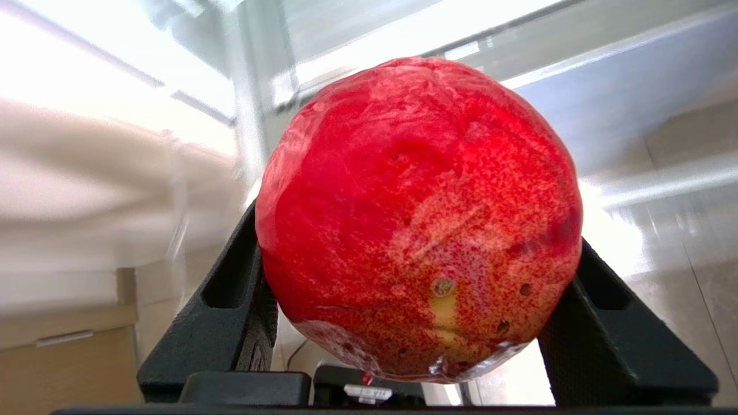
Along the camera's viewing axis, the spot at (462, 55) is 39.5 cm out.
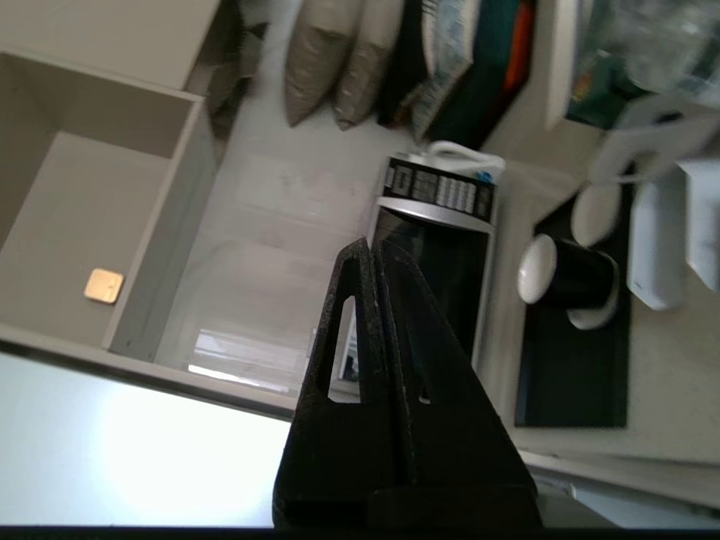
Along the camera's viewing axis, the spot at (413, 172) is 101.7 cm out.
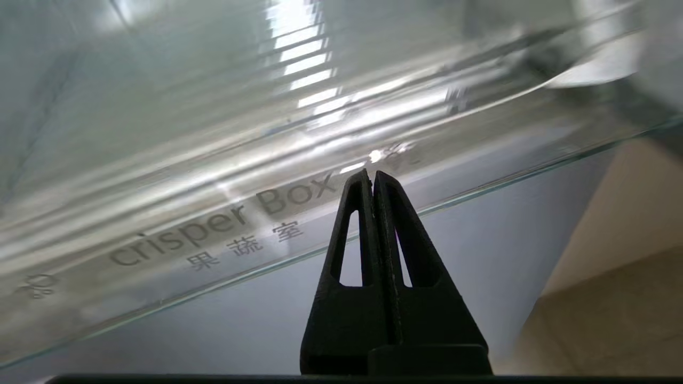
Along the camera's viewing axis, the spot at (77, 251) is 28.3 cm out.
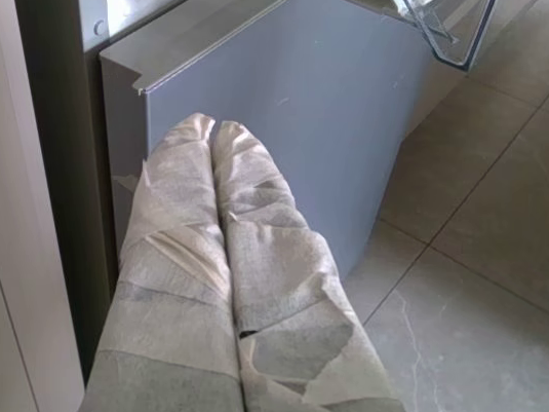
Along the camera's viewing axis, the spot at (449, 342) is 130.5 cm out.
